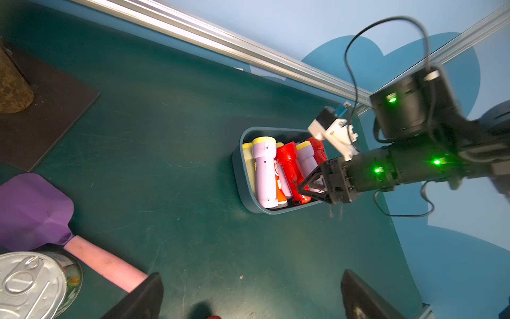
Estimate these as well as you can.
Q: Is the TCP nearer the metal can at (57, 280) or the red-bodied flashlight at (285, 152)?
A: metal can
